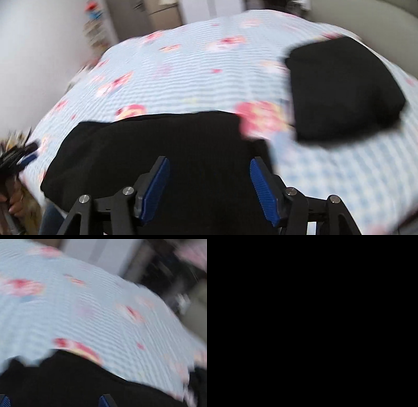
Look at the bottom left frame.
Q: How far away does point (163, 266) sit from the point where this was shot?
(A) 218 cm (B) 120 cm
A: A
Q: How far away does point (140, 257) sit from the point where this was shot?
(A) 213 cm (B) 384 cm (C) 119 cm
A: A
Q: How far away does point (188, 374) sit from the point where this was shot?
(A) 72 cm (B) 102 cm (C) 51 cm
A: A
